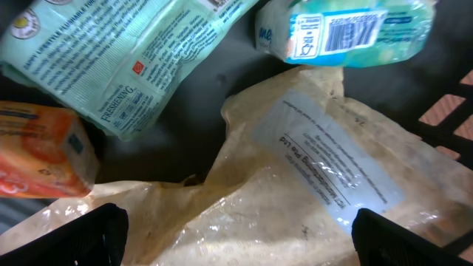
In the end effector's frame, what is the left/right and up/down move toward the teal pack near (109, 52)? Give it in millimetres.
left: 56 / up: 58
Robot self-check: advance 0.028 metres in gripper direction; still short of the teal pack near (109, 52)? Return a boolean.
True
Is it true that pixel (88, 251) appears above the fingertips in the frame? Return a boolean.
False
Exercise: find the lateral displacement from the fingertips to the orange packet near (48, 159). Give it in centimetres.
left: 8
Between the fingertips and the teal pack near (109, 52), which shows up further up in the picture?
The teal pack near (109, 52)
